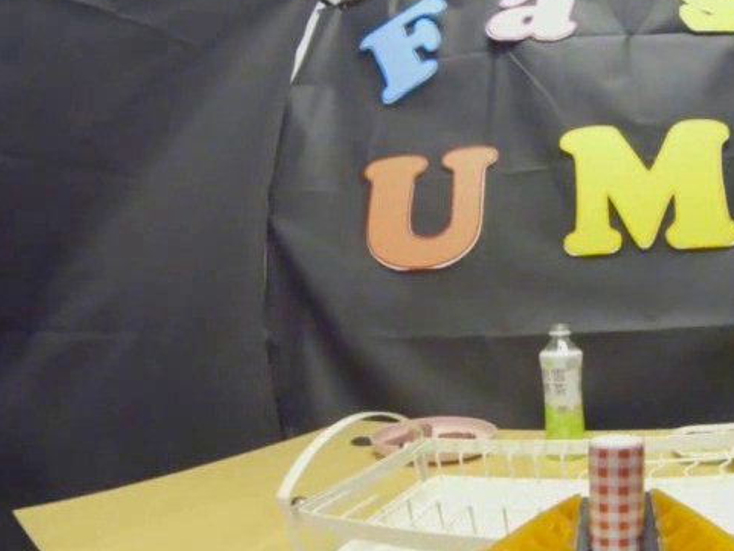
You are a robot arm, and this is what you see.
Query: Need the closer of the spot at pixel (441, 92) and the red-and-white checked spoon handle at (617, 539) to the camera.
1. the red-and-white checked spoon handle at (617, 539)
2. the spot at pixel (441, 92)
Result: 1.
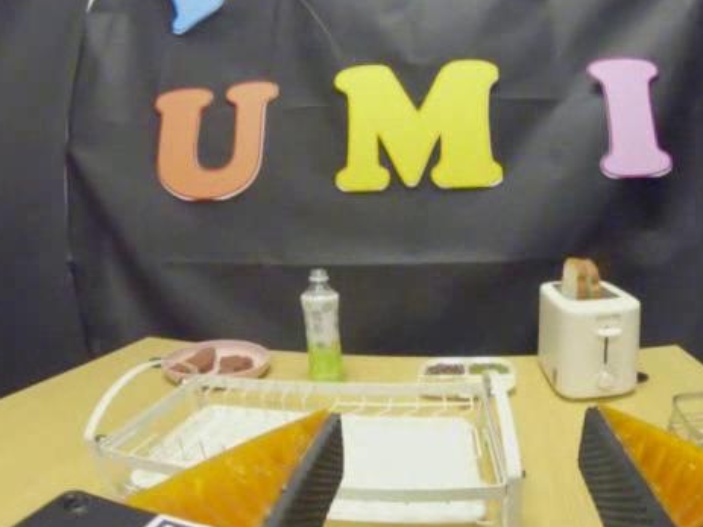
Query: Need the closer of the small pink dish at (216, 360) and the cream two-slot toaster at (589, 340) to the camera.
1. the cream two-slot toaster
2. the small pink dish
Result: 1.
